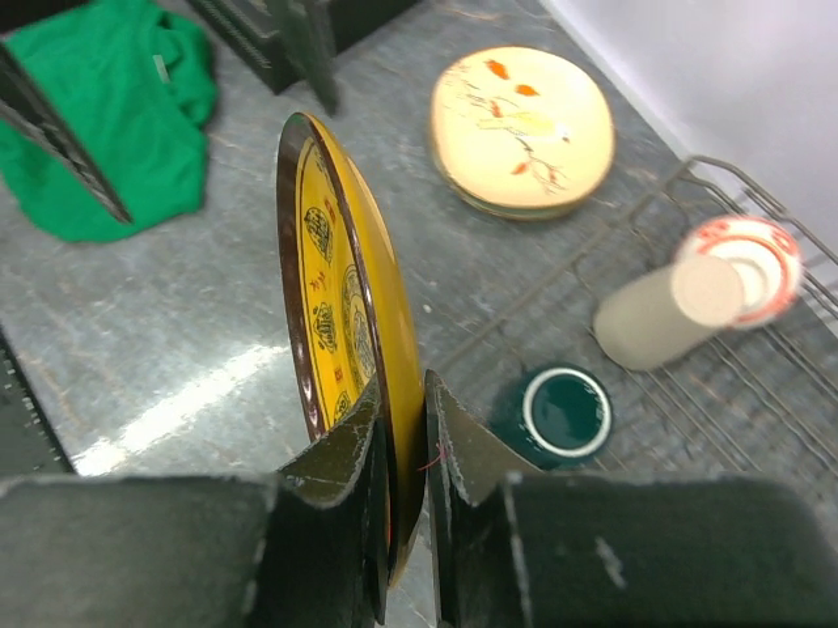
For the beige cup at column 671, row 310 to be centred across the width of the image, it must move to the left.
To reach the yellow patterned plate at column 350, row 323, the beige cup would have to move horizontally in the image, toward the left.
the beige cup is the destination; in depth from the camera, the yellow patterned plate at column 350, row 323 goes farther
